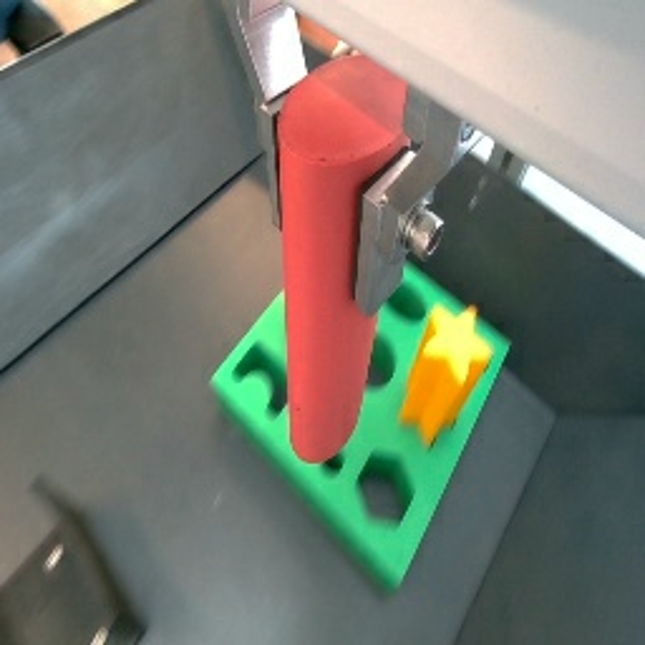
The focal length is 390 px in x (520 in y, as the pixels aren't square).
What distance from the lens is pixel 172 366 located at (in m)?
0.462

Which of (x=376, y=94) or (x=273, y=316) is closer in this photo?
(x=376, y=94)

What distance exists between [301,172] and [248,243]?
0.436 meters

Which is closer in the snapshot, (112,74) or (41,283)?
(41,283)

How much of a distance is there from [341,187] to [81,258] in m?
0.474

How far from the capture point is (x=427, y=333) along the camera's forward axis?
0.338 metres

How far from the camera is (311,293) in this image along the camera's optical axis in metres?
0.151

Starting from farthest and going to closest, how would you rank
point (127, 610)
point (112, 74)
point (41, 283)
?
1. point (112, 74)
2. point (41, 283)
3. point (127, 610)

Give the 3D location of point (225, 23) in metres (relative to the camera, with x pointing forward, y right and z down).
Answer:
(0.584, -0.134, -0.336)

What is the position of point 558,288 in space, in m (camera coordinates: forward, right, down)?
(0.403, 0.251, -0.026)

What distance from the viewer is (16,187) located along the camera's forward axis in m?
0.453

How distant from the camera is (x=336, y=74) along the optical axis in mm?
139

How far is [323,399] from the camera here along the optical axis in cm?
19.2

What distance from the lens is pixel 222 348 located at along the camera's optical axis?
475mm

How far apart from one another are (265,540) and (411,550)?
14.1 cm

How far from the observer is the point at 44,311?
0.468 meters

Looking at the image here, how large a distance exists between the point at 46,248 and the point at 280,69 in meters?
0.455
